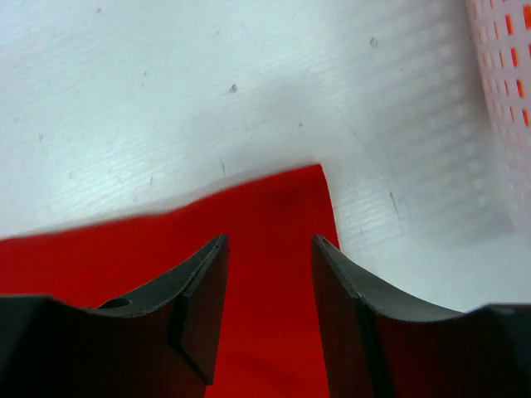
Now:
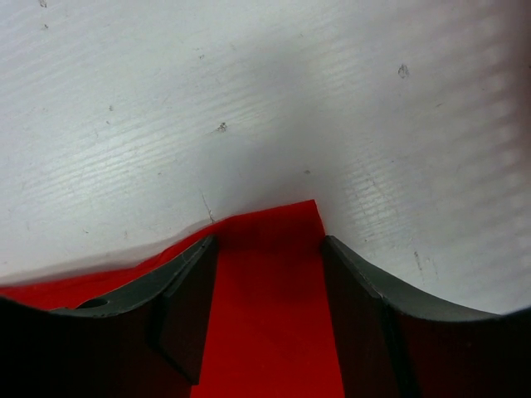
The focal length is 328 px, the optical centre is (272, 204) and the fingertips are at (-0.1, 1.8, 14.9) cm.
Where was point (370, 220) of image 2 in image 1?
[352, 165]
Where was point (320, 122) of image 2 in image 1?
[311, 83]
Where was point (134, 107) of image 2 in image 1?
[164, 74]
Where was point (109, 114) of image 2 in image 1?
[143, 79]
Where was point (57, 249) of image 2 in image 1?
[93, 196]
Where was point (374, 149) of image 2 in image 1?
[354, 105]
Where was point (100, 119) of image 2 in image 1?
[137, 83]
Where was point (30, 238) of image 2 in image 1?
[71, 185]
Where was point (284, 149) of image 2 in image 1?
[283, 106]
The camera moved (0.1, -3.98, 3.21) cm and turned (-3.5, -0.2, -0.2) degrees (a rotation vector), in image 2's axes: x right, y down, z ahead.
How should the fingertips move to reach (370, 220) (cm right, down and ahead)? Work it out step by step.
Match in image 1: (352, 165)
Lens distortion: small
Corrected for the turn = (352, 165) rotated by (3.5, 0.2, 0.2) degrees = (354, 145)
Parallax in y = 145 - 220 = -75 px
Pixels from centre = 145 - 204 = -59 px
Depth = (focal length · move down - pixels from centre · move ahead) / parallax = (328 · (-3.98) - (-59) · 3.21) / (-75) = (-1305.44 - (-189.39)) / (-75) = -1116.05 / (-75) = 14.9 cm
Right of the camera = (x - centre x) · depth / focal length = (370 - 272) · 14.9 / 328 = 4.5 cm
Down from the camera = (y - centre y) · depth / focal length = (220 - 204) · 14.9 / 328 = 0.7 cm
From the fingertips = (right, down, depth) - fingertips = (4.5, 0.7, 14.9) - (-0.1, 1.8, 14.9) = (4.6, -1.1, 0.0) cm
If I closed now, would that point be between the fingertips? maybe
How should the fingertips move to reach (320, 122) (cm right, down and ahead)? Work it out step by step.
Match in image 1: (311, 83)
Lens distortion: small
Corrected for the turn = (311, 83) rotated by (3.5, 0.2, 0.2) degrees = (314, 60)
Parallax in y = 60 - 122 = -62 px
Pixels from centre = 60 - 204 = -144 px
Depth = (focal length · move down - pixels from centre · move ahead) / parallax = (328 · (-3.98) - (-144) · 3.21) / (-62) = (-1305.44 - (-462.24)) / (-62) = -843.2 / (-62) = 13.6 cm
Right of the camera = (x - centre x) · depth / focal length = (320 - 272) · 13.6 / 328 = 2.0 cm
Down from the camera = (y - centre y) · depth / focal length = (122 - 204) · 13.6 / 328 = -3.4 cm
From the fingertips = (right, down, depth) - fingertips = (2.0, -3.4, 13.6) - (-0.1, 1.8, 14.9) = (2.1, -5.2, -1.3) cm
If I closed now, would that point be between the fingertips? no
